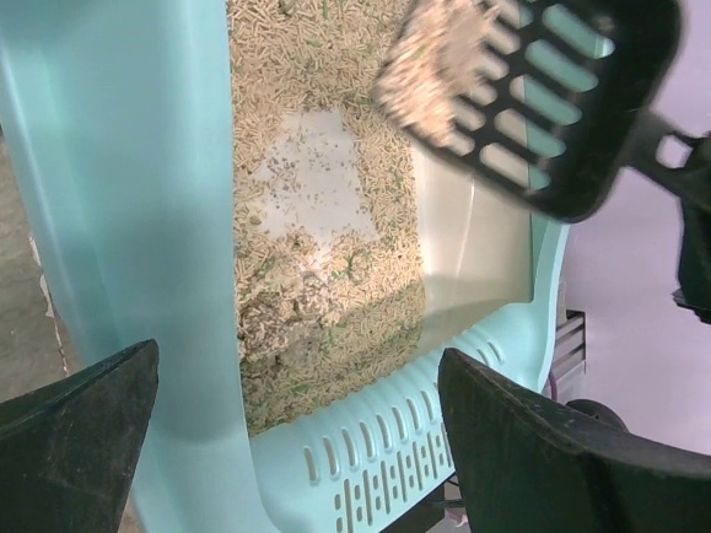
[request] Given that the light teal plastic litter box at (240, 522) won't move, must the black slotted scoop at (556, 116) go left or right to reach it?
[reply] left
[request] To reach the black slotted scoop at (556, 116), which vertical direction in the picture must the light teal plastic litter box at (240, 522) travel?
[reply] up
